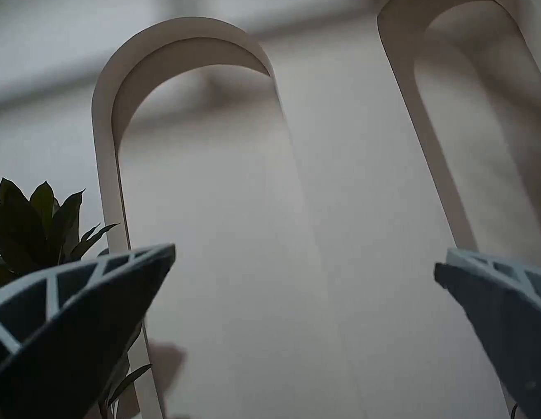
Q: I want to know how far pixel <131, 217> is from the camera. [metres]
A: 1.812 metres
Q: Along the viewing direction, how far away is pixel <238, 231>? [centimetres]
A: 175.9 centimetres
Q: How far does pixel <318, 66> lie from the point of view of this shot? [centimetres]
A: 162.9 centimetres
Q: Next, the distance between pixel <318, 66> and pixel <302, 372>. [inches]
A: 49.4 inches
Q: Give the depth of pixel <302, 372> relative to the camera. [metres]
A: 1.666 metres
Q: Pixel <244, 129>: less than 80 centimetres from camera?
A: no
